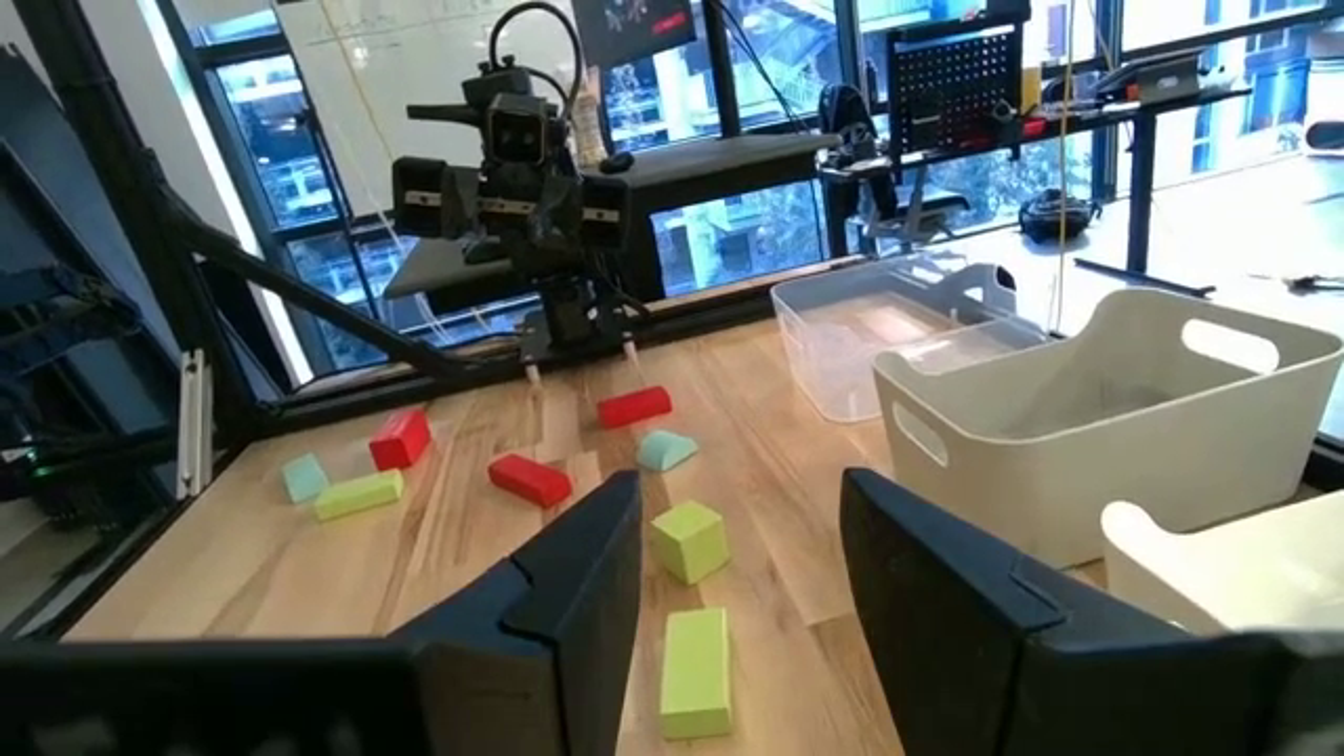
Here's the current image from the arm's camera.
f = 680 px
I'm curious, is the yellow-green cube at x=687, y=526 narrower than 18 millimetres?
Nope.
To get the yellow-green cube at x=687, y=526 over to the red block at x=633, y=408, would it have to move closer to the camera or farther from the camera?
farther
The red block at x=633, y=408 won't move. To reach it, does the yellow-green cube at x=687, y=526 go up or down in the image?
up
